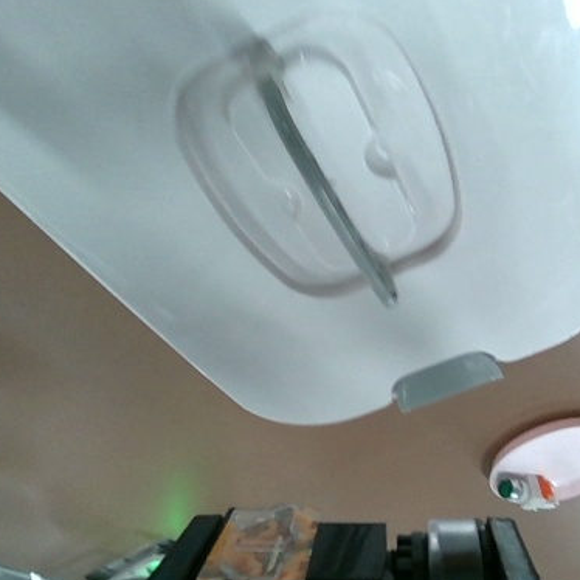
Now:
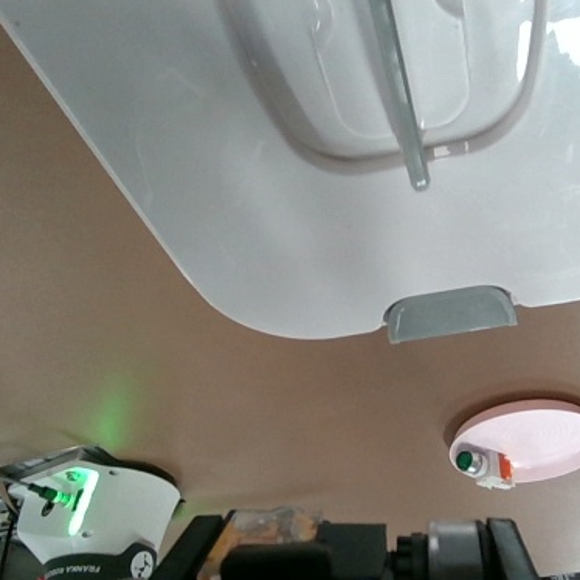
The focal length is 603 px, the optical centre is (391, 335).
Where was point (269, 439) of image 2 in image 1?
[322, 504]
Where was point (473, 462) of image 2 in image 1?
[514, 489]
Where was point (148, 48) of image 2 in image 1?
[172, 247]
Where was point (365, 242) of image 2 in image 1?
[362, 341]
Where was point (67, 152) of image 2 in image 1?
[108, 300]
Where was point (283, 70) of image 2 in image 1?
[272, 238]
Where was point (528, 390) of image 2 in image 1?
[548, 413]
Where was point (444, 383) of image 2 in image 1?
[469, 423]
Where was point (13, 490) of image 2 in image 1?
out of view
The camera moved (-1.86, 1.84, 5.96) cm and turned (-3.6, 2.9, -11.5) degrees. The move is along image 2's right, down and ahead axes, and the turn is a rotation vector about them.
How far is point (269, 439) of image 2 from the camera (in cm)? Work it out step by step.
Match in image 1: (322, 504)
Lens distortion: small
Corrected for the turn = (322, 504) rotated by (3.6, -2.9, 11.5) degrees = (264, 445)
Disparity in y = 445 − 439 = 6 px, too small to triangulate
Estimated depth ≈ 70.6 cm
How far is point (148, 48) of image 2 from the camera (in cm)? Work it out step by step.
Match in image 1: (172, 247)
Lens distortion: small
Corrected for the turn = (172, 247) rotated by (3.6, -2.9, 11.5) degrees = (160, 159)
Disparity in y = 159 − 48 = 111 px
Pixels from centre = 159 − 335 = -176 px
Depth = (focal length × move down − pixels from centre × move ahead) ÷ disparity = (603 × 1.84 − (-176) × 5.96) ÷ 111 = (1109.52 − (-1048.96)) ÷ 111 = 2158.48 ÷ 111 = 19.4 cm
